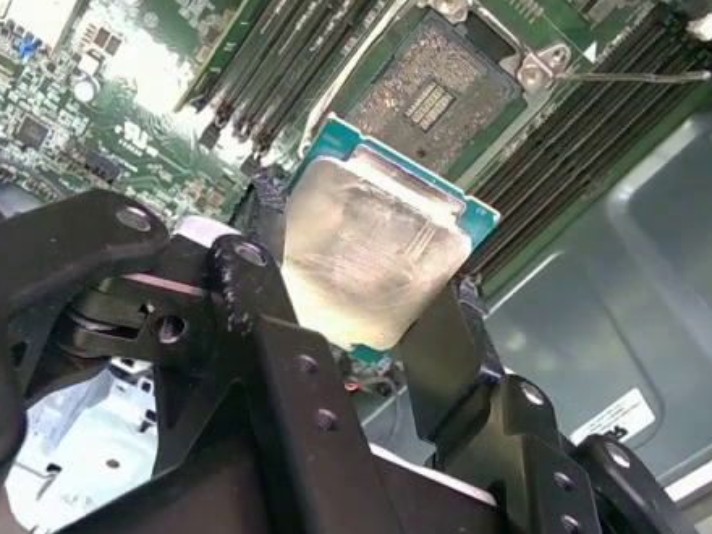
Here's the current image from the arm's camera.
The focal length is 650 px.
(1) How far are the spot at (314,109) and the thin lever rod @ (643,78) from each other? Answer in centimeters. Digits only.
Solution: 13.4
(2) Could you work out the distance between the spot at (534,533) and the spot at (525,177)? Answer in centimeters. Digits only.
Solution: 23.0
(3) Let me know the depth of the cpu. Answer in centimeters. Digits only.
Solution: 14.4
